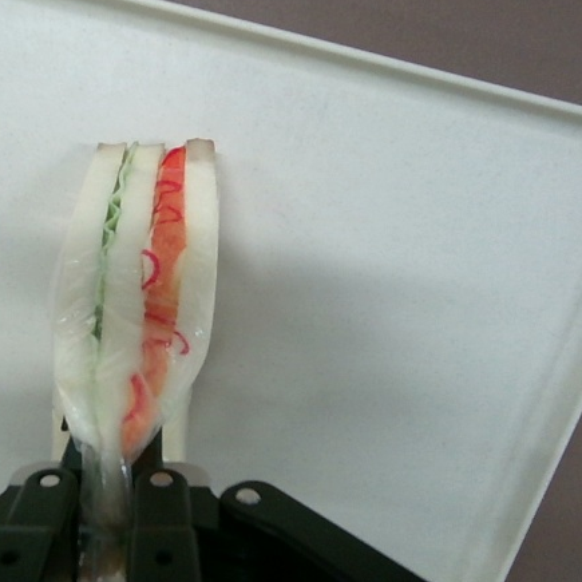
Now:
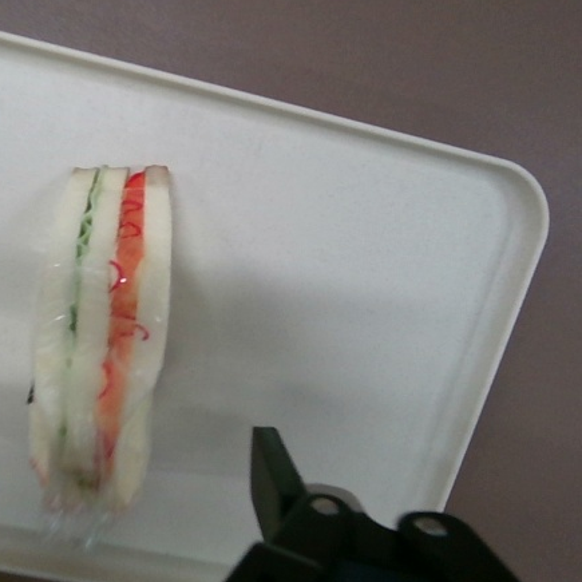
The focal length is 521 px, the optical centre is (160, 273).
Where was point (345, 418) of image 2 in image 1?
[415, 420]
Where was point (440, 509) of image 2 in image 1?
[524, 526]
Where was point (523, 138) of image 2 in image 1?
out of view
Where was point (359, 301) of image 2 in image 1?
[437, 287]
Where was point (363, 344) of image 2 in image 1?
[439, 337]
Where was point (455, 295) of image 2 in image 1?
[552, 280]
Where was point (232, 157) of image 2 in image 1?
[292, 117]
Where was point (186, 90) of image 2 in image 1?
[240, 37]
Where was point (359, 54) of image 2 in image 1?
out of view
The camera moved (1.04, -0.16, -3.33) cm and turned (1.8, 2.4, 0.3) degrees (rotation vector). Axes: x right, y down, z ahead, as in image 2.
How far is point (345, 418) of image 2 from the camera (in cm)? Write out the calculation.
Same point in image 1: (415, 420)
Lens distortion: small
Without the rotation = (415, 420) rotated by (-1.8, -2.4, -0.3) degrees = (391, 434)
Parallax in x = 391 − 345 = 46 px
Pixels from centre = 391 − 160 = 231 px
Depth = (focal length × move right − pixels from centre × move ahead) ÷ parallax = (521 × 1.04 − 231 × (-3.33)) ÷ 46 = (541.84 − (-769.23)) ÷ 46 = 1311.07 ÷ 46 = 28.5 cm
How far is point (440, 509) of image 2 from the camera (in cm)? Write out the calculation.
Same point in image 1: (524, 526)
Lens distortion: small
Without the rotation = (524, 526) rotated by (-1.8, -2.4, -0.3) degrees = (499, 537)
Parallax in x = 499 − 440 = 59 px
Pixels from centre = 499 − 160 = 339 px
Depth = (focal length × move right − pixels from centre × move ahead) ÷ parallax = (521 × 1.04 − 339 × (-3.33)) ÷ 59 = (541.84 − (-1128.87)) ÷ 59 = 1670.71 ÷ 59 = 28.3 cm
